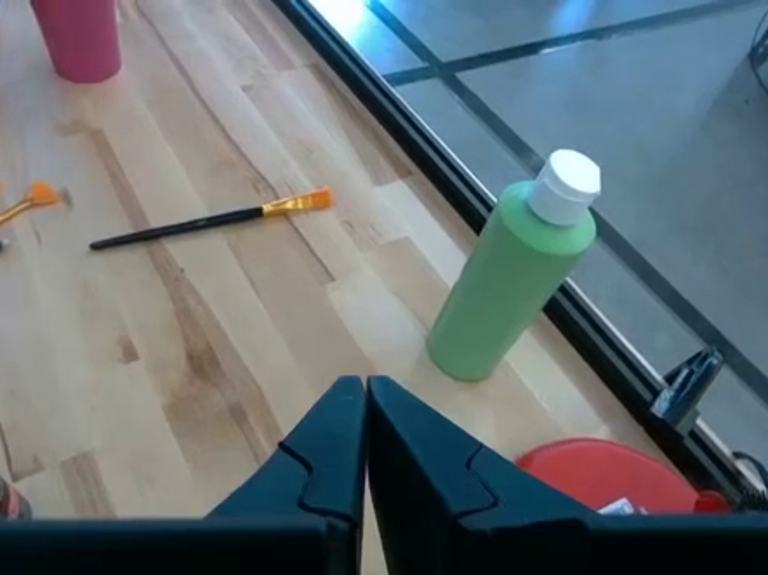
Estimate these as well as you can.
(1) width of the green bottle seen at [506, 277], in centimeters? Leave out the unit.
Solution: 4.8
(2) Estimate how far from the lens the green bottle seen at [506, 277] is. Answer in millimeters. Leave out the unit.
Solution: 291
